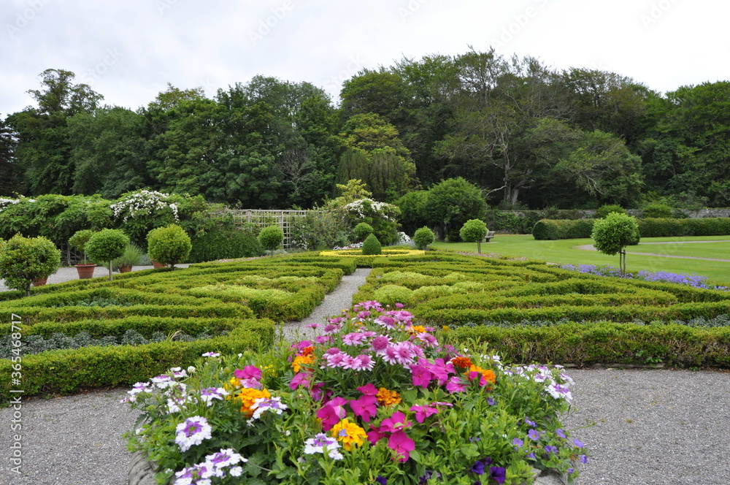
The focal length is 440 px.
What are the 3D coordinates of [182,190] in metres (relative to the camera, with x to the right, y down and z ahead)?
(-9.66, -2.76, 23.19)

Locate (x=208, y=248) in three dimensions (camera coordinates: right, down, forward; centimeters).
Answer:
(-490, 19, 1374)

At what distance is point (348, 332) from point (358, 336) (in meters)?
0.34

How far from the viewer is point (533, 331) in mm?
4359

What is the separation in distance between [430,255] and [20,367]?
9273 mm

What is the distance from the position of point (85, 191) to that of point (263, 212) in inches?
707

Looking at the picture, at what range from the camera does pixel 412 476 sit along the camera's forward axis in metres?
1.71

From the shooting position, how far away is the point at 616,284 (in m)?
6.70

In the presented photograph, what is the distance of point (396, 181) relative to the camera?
24.3 m

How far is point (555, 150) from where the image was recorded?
30.0 metres

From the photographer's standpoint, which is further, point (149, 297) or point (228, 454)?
point (149, 297)

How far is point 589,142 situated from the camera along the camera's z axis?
2952cm

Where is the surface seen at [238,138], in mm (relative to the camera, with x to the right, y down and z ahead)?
(-7189, -5904, 24922)

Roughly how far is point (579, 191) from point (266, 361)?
113 ft

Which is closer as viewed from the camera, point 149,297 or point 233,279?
point 149,297

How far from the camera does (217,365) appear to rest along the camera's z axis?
2359 millimetres

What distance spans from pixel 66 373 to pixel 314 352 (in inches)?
107

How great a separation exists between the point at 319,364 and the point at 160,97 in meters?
31.0

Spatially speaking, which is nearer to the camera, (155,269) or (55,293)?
(55,293)

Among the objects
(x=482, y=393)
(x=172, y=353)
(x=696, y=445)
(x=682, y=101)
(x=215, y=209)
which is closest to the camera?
(x=482, y=393)

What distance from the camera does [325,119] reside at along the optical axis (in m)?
28.8

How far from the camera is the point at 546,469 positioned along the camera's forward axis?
1.96 meters

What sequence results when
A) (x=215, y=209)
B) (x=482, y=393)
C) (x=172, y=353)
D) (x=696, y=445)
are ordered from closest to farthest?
(x=482, y=393) < (x=696, y=445) < (x=172, y=353) < (x=215, y=209)
